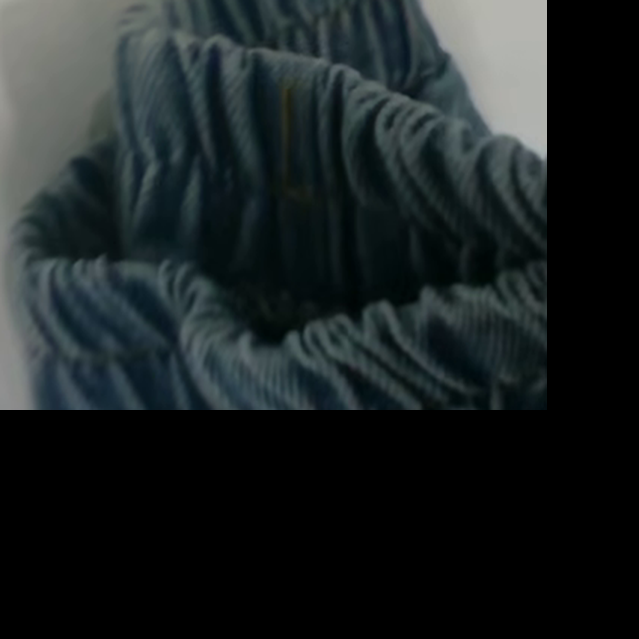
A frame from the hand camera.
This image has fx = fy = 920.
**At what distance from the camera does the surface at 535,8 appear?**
~10.3in

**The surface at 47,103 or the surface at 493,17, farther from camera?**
the surface at 493,17

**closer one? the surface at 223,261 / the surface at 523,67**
the surface at 223,261

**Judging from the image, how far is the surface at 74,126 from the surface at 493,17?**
~5.0in

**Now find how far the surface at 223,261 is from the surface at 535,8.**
~5.6in

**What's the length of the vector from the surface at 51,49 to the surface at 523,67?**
~5.5in

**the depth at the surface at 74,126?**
~6.9in

